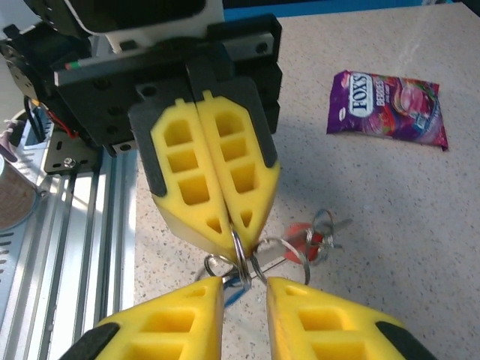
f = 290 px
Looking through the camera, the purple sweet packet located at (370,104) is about 0.421m away.
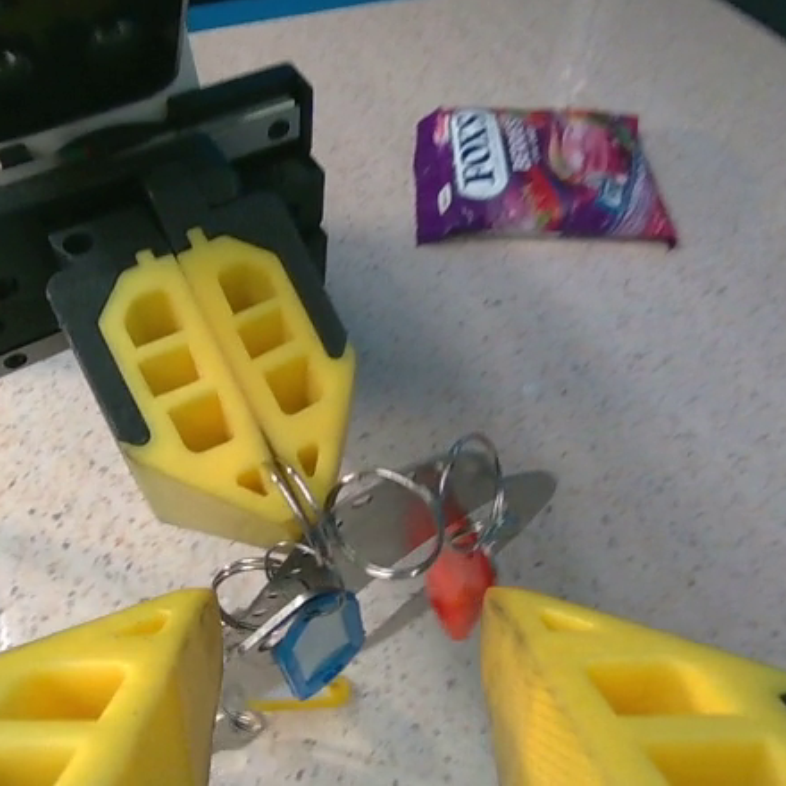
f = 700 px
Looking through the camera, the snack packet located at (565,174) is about 0.454m away.
